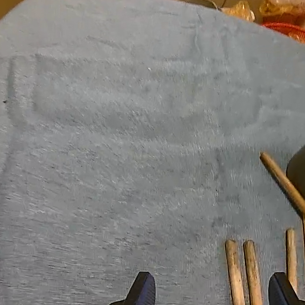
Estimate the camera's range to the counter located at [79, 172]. 18.7 cm
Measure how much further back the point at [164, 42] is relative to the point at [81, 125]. 9.7 cm
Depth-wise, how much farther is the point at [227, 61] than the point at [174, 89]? 5.3 cm
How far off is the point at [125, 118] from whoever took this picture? 22.4 cm
